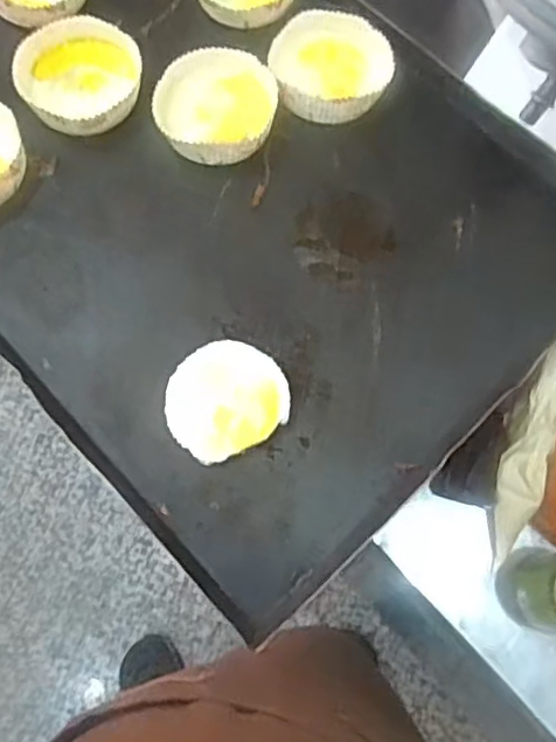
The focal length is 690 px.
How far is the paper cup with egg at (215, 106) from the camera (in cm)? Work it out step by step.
Edge pixels: (150, 106), (278, 106)
Actual size ≈ 9.8 cm
Size in pixels = 278 - 150 = 128 px
Distance from the camera = focal length × actual size / size in pixels = 690 × 9.8 / 128 = 52.8 cm
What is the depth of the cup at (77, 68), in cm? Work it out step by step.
Edge pixels: (11, 74), (142, 74)
Actual size ≈ 10.2 cm
Size in pixels = 142 - 11 = 131 px
Distance from the camera = focal length × actual size / size in pixels = 690 × 10.2 / 131 = 53.7 cm
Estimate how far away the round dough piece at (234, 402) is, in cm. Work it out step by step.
Edge pixels: (164, 402), (290, 402)
Actual size ≈ 8.5 cm
Size in pixels = 290 - 164 = 126 px
Distance from the camera = focal length × actual size / size in pixels = 690 × 8.5 / 126 = 46.5 cm
